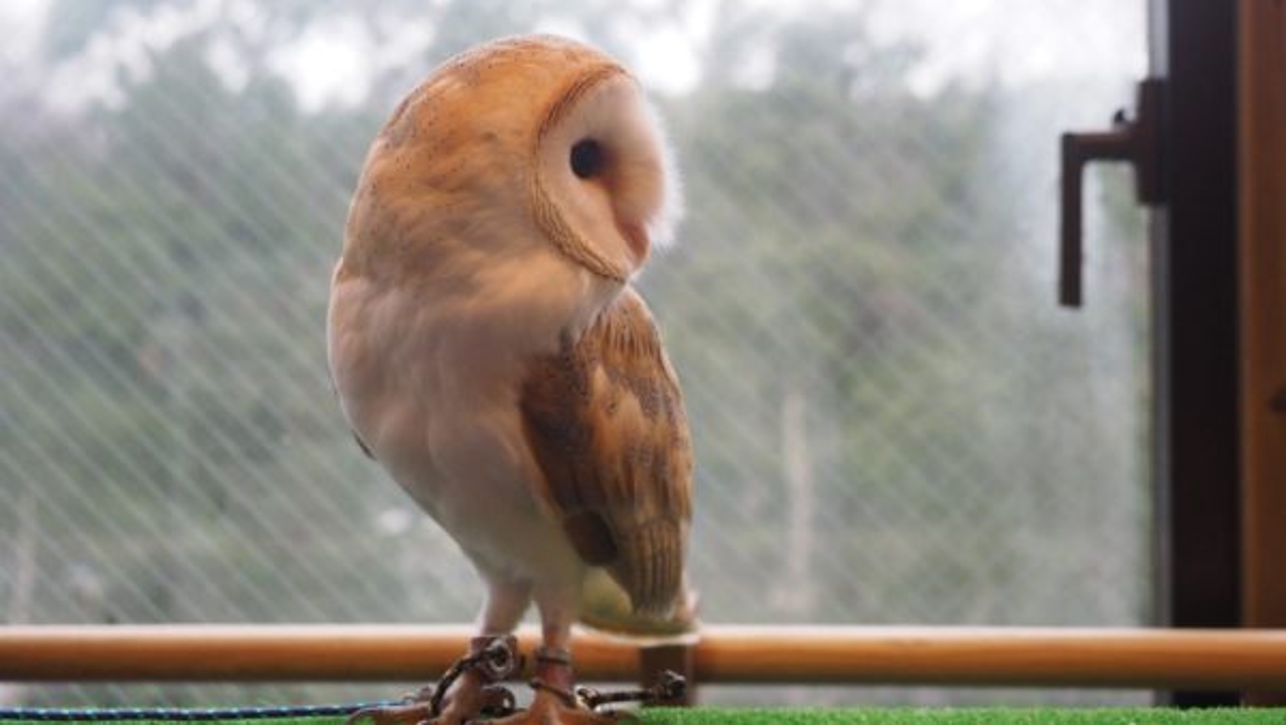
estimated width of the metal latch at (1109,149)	0.06 m
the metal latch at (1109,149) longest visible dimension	0.14 m
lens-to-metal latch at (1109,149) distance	1.12 m
